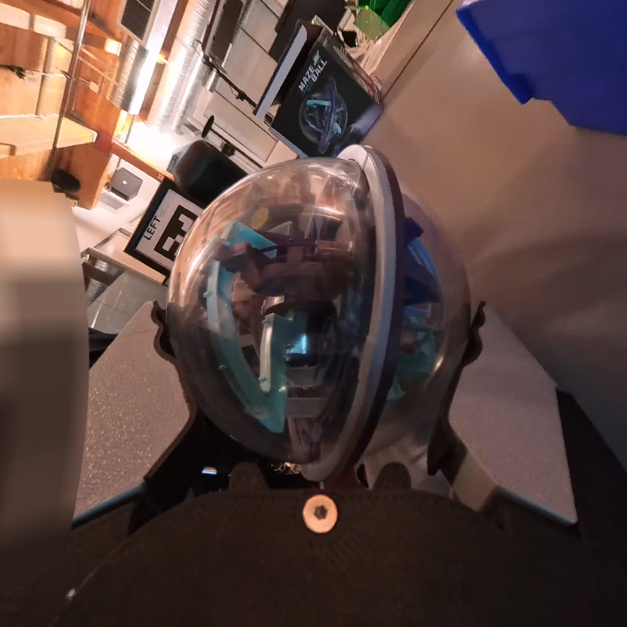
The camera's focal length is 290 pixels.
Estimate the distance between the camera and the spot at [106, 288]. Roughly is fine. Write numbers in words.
Four hundred thirty-nine centimetres.

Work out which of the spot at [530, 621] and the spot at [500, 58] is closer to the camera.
The spot at [530, 621].

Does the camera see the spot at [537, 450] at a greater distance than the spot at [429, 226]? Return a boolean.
False

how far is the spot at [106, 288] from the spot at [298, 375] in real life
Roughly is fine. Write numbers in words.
Five hundred thirty centimetres.

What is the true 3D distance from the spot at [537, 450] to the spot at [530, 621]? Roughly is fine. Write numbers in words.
Three centimetres.

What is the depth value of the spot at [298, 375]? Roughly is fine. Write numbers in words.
Ten centimetres.

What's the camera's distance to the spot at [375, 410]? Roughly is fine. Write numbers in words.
Eight centimetres.

